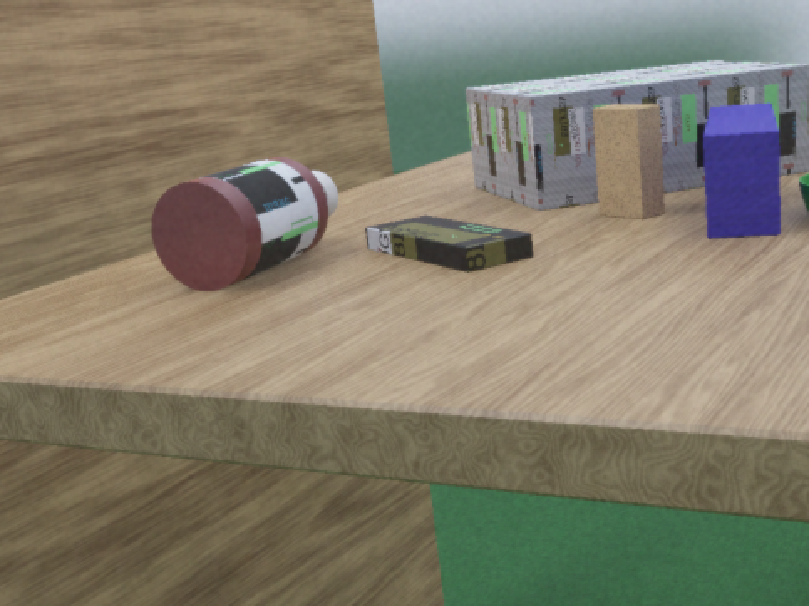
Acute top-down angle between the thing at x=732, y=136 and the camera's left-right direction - 75°
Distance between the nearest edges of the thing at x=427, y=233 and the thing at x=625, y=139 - 9.9 cm
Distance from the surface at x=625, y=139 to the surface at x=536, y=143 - 7.7 cm
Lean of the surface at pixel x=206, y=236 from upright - 0°
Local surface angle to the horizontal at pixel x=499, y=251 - 90°
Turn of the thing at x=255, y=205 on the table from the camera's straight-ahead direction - 27°
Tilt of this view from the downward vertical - 77°
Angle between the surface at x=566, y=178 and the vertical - 0°
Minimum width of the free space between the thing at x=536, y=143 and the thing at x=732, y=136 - 2.6 cm
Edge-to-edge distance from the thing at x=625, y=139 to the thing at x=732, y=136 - 2.8 cm
